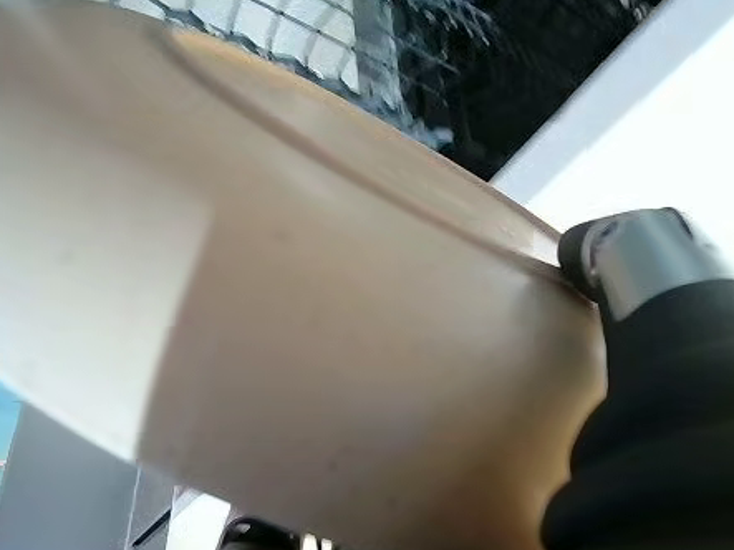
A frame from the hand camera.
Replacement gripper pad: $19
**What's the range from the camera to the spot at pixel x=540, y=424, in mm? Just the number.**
79

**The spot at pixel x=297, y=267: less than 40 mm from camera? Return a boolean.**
False

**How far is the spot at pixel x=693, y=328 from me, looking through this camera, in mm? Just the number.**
58

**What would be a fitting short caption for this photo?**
Close-up of a gripped beige object

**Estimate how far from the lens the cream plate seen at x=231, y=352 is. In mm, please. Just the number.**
72

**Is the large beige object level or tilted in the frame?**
Tilted

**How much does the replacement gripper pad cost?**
The replacement gripper pad costs $19.

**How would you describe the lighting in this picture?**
Strong, bright light overexposes some areas and casts a clear-edged shadow across the beige surface.

